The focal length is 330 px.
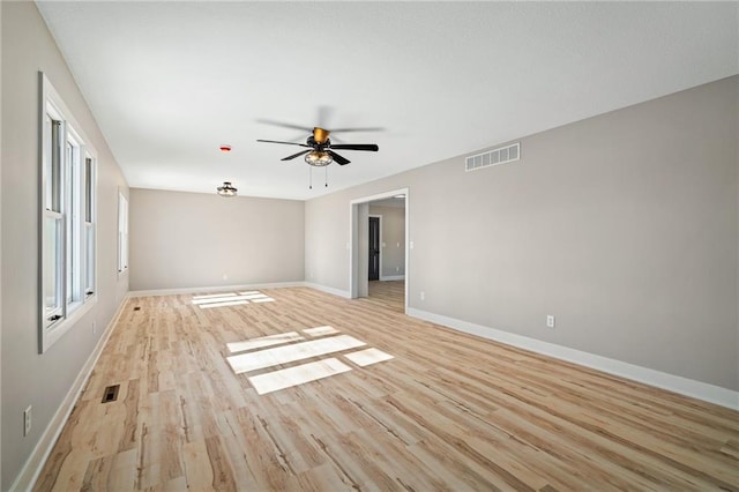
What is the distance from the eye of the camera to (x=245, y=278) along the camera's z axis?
9.09 metres

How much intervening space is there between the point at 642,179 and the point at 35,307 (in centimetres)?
466

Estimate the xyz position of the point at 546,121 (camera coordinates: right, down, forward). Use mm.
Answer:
(1918, -1343, 3557)

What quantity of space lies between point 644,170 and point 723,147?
0.51m

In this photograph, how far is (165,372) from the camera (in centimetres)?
318

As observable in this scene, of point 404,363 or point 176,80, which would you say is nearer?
point 176,80

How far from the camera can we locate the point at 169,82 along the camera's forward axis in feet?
8.95

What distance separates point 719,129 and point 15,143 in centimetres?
467

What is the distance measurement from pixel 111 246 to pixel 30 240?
322 cm

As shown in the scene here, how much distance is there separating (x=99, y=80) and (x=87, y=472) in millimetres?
2852

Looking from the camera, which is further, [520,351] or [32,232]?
[520,351]

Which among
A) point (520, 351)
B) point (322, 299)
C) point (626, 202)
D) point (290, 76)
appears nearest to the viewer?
point (290, 76)

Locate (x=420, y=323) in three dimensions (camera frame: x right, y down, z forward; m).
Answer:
(0.82, 1.24, 5.21)

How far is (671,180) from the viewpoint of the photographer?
2.88 m

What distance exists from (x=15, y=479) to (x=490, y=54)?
3.59m

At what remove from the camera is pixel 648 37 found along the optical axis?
2133mm

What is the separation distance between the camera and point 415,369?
3.30 m

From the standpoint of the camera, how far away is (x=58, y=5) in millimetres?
1860

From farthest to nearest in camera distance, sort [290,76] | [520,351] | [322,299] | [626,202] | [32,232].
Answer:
1. [322,299]
2. [520,351]
3. [626,202]
4. [290,76]
5. [32,232]

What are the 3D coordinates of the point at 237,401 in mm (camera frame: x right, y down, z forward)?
(-1046, 1228, 2600)

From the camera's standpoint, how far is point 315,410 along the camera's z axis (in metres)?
2.46

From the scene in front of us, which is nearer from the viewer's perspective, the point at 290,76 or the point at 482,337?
the point at 290,76

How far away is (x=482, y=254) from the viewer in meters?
4.55
